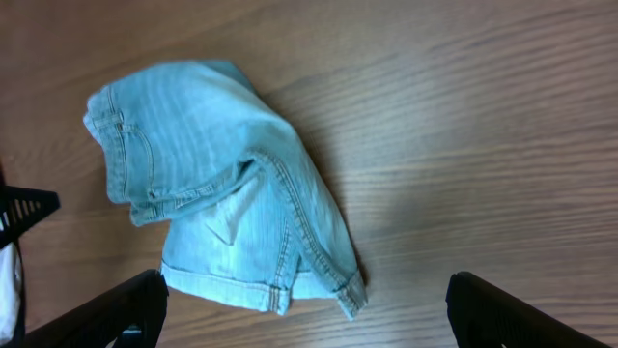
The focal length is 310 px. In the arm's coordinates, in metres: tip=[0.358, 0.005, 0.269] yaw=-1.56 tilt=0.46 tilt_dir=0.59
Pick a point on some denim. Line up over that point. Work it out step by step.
Denim: pixel (210, 168)
Spot straight below the gripper: (369, 191)
Error right in the picture: about -0.174 m
Error up in the picture: about 0.026 m
Picture right, in the arm's axes = (cos(yaw), sin(yaw)) = (cos(-1.56), sin(-1.56)) = (0.011, -1.000)
Picture up, in the arm's axes = (-sin(yaw), cos(yaw)) = (1.000, 0.011)
Move = error right * picture right + error up * picture up = -0.174 * (0.011, -1.000) + 0.026 * (1.000, 0.011) = (0.024, 0.174) m
New position = tip + move = (0.358, 0.005) + (0.024, 0.174) = (0.382, 0.179) m
Distance to move = sqrt(0.024^2 + 0.174^2) = 0.176 m
Already lined up (within 0.02 m)? 0.176 >= 0.02, so no
